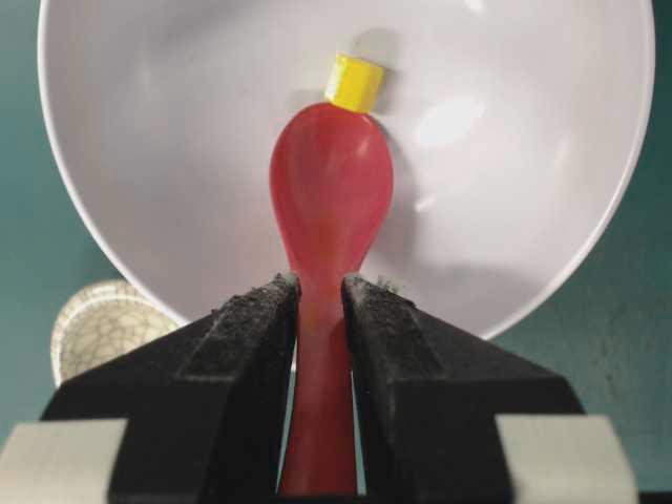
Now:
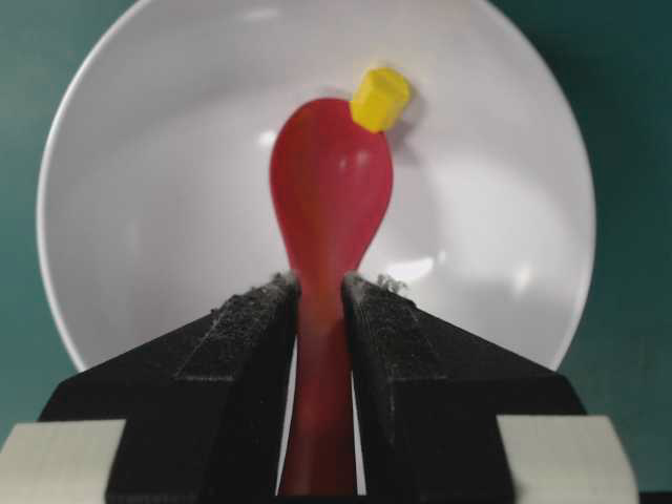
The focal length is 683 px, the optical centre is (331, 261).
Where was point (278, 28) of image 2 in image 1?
out of view
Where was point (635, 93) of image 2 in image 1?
out of view
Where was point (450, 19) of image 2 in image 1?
out of view
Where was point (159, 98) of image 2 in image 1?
out of view
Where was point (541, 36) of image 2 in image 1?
out of view
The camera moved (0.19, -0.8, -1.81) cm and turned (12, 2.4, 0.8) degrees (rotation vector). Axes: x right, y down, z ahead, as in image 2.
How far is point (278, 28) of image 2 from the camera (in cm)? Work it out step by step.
Match in image 1: out of view, so can't triangulate
Depth by eye ≈ 21.0 cm
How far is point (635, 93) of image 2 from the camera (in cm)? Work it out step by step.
Match in image 1: out of view, so can't triangulate
Depth by eye ≈ 23.6 cm
